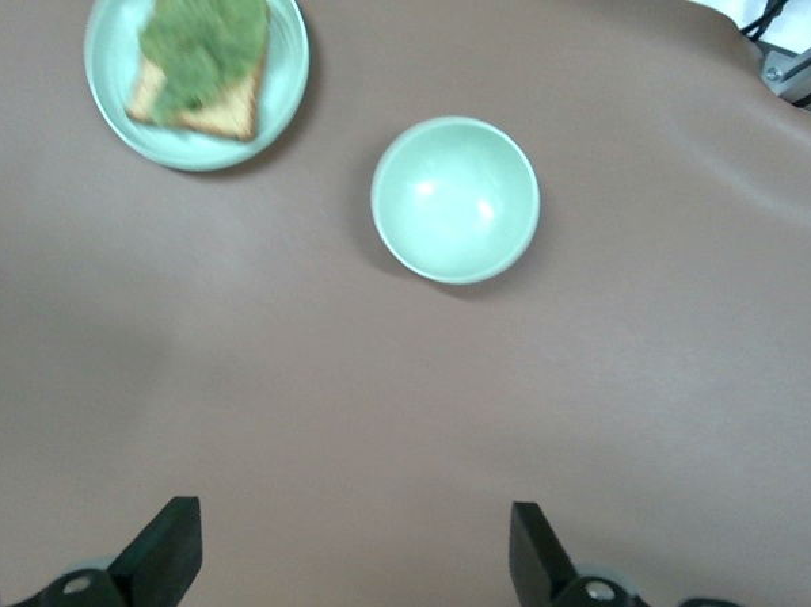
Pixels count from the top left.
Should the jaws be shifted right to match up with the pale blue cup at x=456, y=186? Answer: Yes
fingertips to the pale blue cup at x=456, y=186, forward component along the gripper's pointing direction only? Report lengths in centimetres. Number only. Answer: 32.3
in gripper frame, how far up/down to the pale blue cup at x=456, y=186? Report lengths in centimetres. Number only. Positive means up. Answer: 16.5
